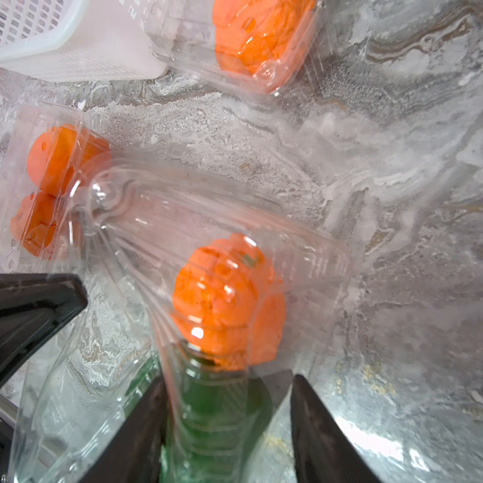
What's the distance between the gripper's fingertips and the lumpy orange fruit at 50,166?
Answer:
25.0 centimetres
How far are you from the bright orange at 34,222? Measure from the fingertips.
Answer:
25.3 centimetres
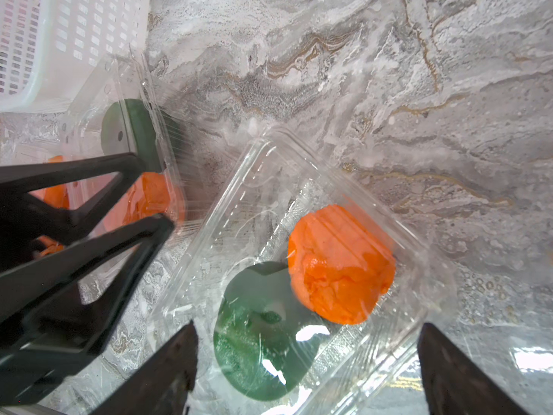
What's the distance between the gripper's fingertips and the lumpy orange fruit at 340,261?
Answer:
4.8 centimetres
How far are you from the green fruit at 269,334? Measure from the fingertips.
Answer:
5.6 centimetres
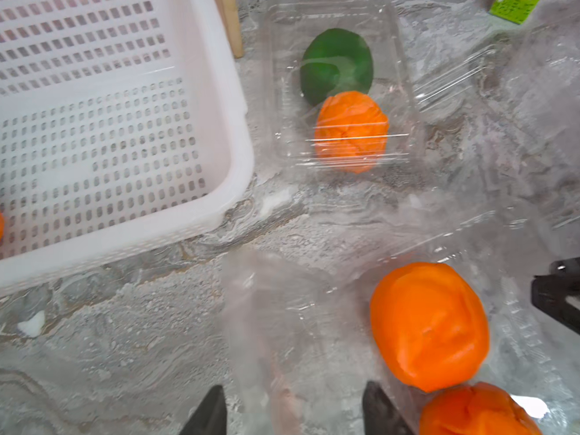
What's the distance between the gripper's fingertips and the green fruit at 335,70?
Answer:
26.0 centimetres
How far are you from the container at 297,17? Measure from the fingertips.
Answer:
40.9 centimetres
